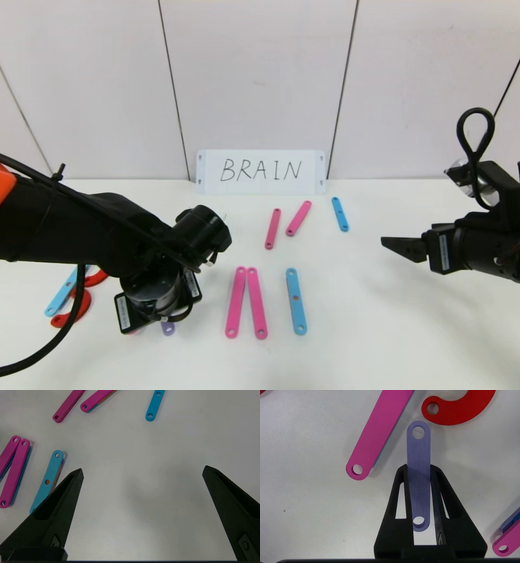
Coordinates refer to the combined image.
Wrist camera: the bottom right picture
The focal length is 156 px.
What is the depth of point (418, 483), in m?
0.121
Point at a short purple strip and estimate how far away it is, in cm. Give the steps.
Pixel: (418, 474)
Endpoints: (418, 420), (419, 531)
Size in the image = √((419 − 418)² + (531 − 420)²) = 111 px
Physical size ≈ 8.8 cm
Distance = focal length × physical size ÷ size in the image = 156 × 8.8 ÷ 111 = 12.4 cm
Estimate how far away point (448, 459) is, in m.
0.140
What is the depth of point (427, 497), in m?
0.122
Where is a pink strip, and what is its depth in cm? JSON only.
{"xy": [377, 433], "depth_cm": 12.5}
